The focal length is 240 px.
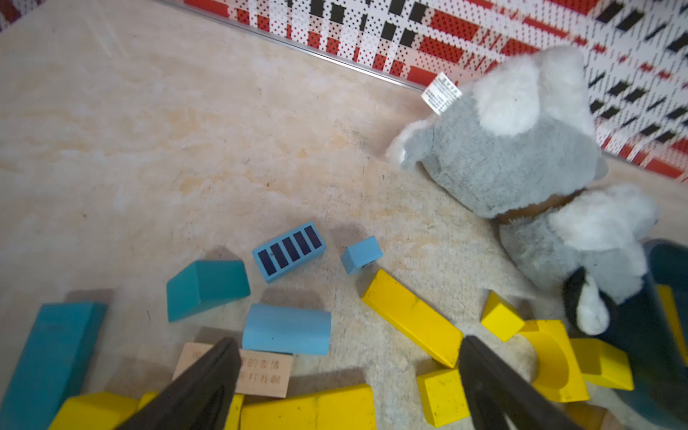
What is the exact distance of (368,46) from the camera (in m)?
0.387

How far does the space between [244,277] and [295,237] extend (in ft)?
0.169

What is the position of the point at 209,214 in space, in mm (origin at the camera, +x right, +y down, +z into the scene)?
(-127, 2, 222)

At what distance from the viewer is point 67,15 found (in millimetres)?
283

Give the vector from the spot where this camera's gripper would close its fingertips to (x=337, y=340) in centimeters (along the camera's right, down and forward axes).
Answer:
(-0.9, 5.0, 10.6)

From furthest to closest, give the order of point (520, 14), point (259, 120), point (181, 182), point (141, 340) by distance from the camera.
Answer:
point (520, 14), point (259, 120), point (181, 182), point (141, 340)

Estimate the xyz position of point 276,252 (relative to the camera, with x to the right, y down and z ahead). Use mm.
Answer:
(-60, 32, 206)

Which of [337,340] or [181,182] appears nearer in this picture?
[337,340]

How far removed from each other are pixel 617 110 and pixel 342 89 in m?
0.466

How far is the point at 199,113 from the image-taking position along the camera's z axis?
266 mm

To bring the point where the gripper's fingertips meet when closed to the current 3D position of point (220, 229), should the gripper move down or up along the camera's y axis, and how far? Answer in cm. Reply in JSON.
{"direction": "up", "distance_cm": 3.6}

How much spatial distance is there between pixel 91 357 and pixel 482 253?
13.56 inches

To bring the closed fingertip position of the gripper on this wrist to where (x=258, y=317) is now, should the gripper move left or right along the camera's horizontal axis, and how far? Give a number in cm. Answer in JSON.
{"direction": "left", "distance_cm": 6.3}

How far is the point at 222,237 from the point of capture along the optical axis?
21.6 cm

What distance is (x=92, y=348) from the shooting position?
164 mm

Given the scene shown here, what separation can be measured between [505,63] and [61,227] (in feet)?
1.286

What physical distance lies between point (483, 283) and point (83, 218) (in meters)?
0.371

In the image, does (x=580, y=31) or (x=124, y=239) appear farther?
(x=580, y=31)

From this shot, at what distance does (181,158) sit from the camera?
0.239 metres

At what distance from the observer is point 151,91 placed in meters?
0.265

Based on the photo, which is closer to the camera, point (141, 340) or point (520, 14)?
point (141, 340)

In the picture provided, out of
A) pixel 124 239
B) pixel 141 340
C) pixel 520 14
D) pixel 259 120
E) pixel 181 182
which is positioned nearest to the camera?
pixel 141 340

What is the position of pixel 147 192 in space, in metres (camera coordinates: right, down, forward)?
(-0.182, -0.017, 0.218)

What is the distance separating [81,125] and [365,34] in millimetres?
364

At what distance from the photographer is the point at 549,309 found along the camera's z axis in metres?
0.258

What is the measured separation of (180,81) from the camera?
279 millimetres

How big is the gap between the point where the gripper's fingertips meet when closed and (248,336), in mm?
103
